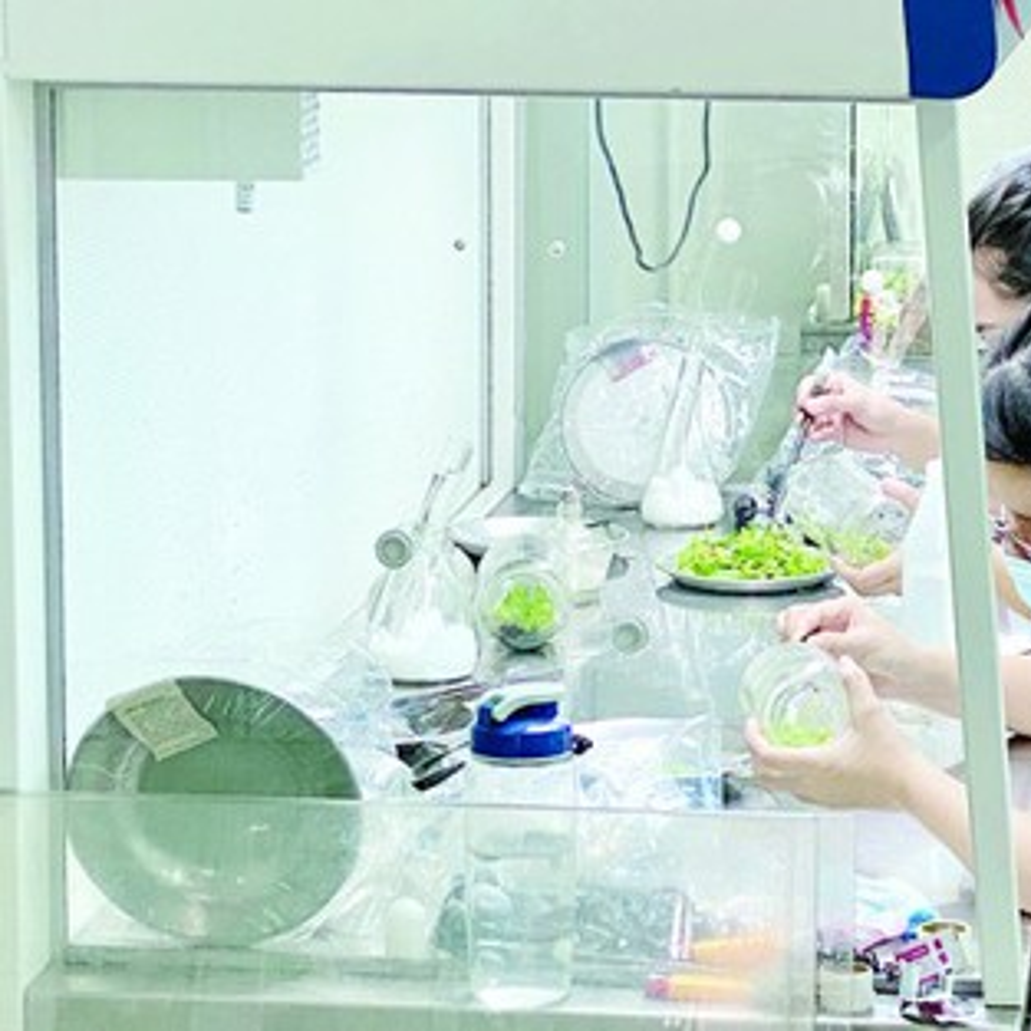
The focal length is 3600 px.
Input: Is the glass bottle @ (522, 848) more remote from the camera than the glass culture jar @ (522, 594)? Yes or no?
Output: no
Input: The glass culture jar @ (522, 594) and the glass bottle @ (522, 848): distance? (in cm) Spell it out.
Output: one hundred four centimetres
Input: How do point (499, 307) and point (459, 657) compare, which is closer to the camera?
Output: point (459, 657)
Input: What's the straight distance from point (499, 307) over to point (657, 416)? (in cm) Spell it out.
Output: thirty-six centimetres
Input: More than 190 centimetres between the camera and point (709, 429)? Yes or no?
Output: yes
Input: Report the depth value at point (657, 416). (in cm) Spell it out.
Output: four hundred eighteen centimetres
